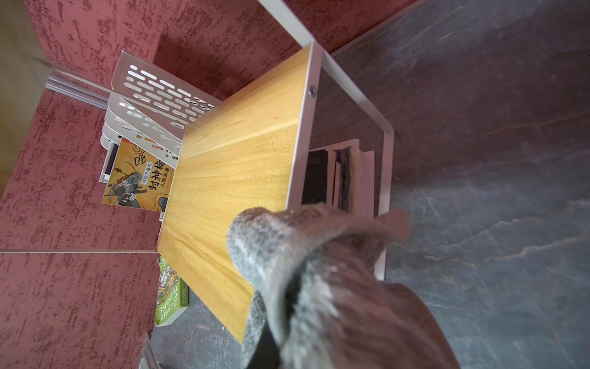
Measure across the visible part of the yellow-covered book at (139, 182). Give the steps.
True size ≈ 13.4 cm
Edges: (133, 207), (148, 153)
Apparent size = √((148 - 133)² + (207 - 153)²) = 56 px
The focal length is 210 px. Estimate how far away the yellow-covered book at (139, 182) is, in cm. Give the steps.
Distance from the camera = focal length × true size / apparent size = 210 × 13.4 / 56 = 50.2 cm
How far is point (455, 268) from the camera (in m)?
0.19
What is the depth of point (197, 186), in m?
0.26
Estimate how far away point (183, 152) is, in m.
0.34
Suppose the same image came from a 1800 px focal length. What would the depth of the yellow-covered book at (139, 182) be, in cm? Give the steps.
Distance from the camera = focal length × true size / apparent size = 1800 × 13.4 / 56 = 430.7 cm
